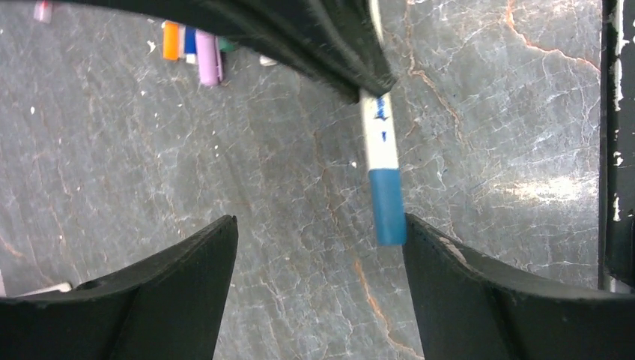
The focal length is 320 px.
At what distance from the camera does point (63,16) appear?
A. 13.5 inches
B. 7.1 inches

A.

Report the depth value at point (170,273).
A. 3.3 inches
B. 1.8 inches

A.

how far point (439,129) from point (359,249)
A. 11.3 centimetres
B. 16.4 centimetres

A.

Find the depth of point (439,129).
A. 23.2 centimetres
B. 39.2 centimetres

A.

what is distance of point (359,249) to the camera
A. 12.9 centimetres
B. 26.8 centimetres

B.

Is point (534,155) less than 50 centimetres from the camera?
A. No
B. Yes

B.

